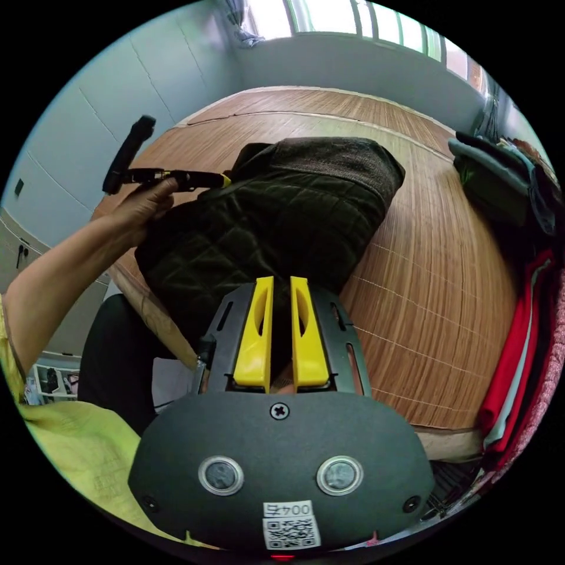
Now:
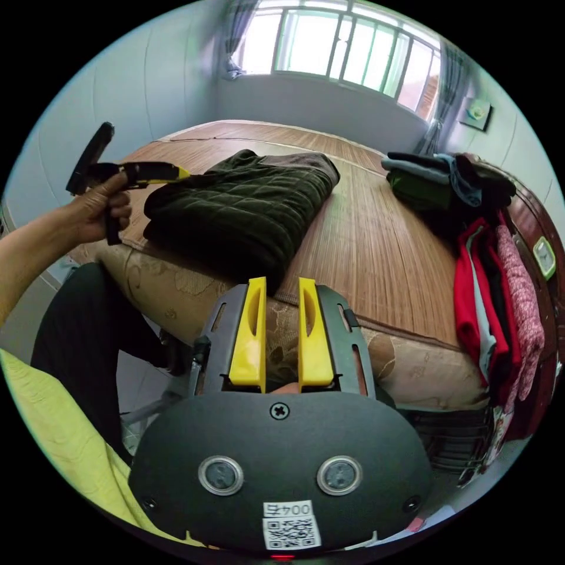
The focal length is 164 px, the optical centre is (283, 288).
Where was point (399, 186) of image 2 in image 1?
[471, 183]
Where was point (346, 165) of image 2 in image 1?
[404, 143]
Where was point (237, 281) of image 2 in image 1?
hidden
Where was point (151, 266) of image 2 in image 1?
[163, 320]
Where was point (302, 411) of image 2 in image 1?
on the gripper
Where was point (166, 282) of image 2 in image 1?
[179, 341]
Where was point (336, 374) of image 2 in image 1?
on the gripper
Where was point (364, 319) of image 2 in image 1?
hidden
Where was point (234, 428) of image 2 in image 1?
on the gripper
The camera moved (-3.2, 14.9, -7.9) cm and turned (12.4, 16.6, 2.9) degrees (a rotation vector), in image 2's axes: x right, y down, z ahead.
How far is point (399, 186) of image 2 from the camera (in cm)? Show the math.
Same point in image 1: (471, 183)
Lens distortion: too large to triangulate
Depth by eye ≈ 46.7 cm
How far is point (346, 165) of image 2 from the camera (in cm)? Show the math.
Same point in image 1: (404, 143)
Lens distortion: too large to triangulate
Depth by eye ≈ 57.4 cm
